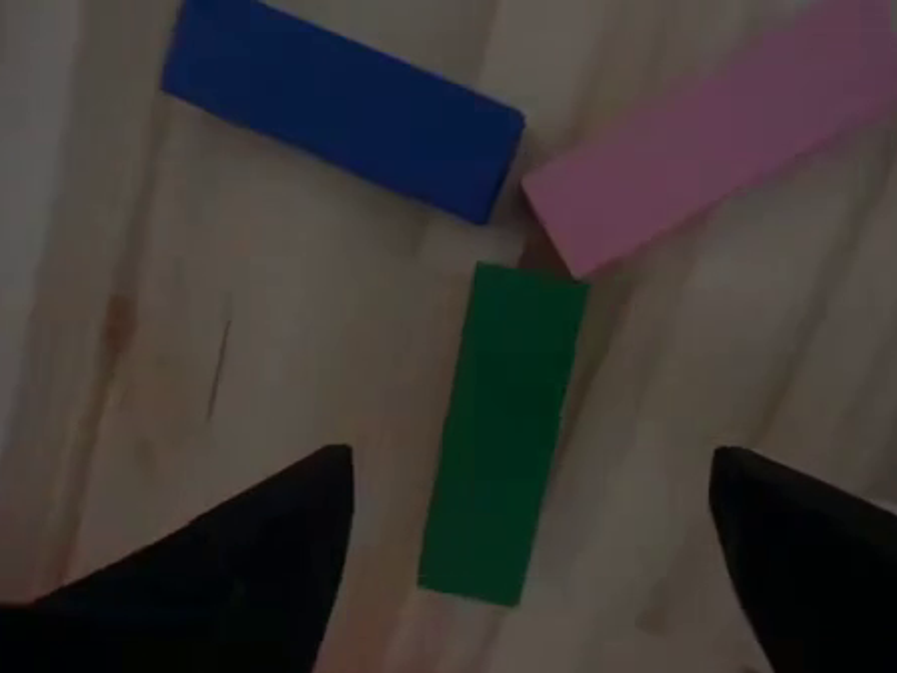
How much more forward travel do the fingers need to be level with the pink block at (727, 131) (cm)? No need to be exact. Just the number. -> 4
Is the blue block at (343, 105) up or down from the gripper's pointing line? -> up
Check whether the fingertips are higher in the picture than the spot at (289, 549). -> yes
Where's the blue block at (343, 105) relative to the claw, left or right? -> left
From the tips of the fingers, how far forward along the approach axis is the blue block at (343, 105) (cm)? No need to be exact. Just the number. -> 5
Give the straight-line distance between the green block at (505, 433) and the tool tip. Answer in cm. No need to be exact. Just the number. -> 3
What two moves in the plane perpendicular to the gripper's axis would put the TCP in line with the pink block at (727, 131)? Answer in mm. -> 39 right, 56 up
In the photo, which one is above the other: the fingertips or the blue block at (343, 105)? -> the blue block at (343, 105)
